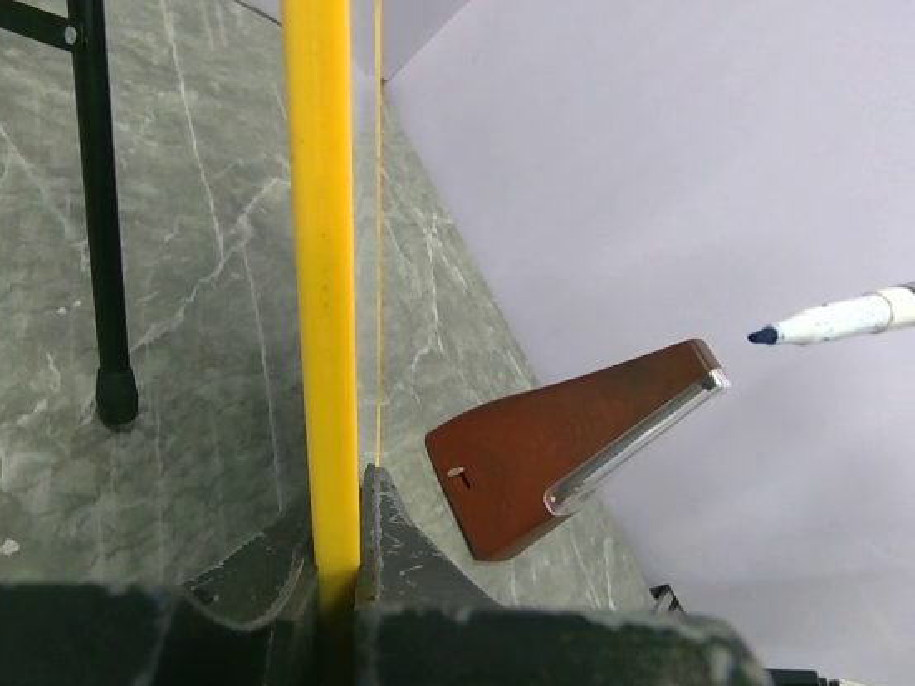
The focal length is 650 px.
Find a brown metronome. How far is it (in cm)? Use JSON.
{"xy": [518, 460], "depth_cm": 45.2}
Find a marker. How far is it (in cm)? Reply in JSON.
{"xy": [879, 311], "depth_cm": 13.8}
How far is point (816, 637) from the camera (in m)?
0.64
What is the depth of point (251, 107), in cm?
54.6
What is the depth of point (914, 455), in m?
0.58
